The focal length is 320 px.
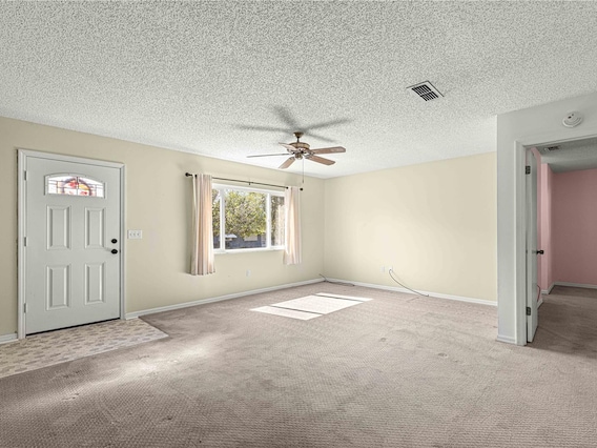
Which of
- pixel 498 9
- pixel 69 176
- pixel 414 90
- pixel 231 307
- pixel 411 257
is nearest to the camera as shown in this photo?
pixel 498 9

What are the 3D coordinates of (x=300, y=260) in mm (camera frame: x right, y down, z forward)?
(43, 762, 6742)

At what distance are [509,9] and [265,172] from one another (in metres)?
4.88

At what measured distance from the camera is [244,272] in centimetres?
598

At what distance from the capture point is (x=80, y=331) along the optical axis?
155 inches

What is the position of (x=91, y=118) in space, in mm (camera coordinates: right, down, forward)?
(-2297, -1177, 3699)

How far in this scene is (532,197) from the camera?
345cm

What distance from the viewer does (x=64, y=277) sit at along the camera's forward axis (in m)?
4.06

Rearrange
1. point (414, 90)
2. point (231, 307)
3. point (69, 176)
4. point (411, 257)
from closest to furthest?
point (414, 90)
point (69, 176)
point (231, 307)
point (411, 257)

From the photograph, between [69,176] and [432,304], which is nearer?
[69,176]

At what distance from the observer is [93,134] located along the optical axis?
429cm

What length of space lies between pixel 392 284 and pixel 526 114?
388 cm

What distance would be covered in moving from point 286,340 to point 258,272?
109 inches

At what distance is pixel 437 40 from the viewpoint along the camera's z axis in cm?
212

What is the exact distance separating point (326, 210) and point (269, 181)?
5.93 feet

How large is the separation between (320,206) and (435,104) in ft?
14.8

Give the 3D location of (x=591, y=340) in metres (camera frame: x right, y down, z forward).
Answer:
(3.14, 1.25, 3.32)

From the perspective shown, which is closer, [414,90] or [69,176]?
[414,90]

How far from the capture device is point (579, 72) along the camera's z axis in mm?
2479

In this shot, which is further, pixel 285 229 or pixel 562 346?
pixel 285 229

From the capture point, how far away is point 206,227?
5.23m

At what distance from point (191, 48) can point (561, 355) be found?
4.12m

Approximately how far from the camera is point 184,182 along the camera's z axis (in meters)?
5.19
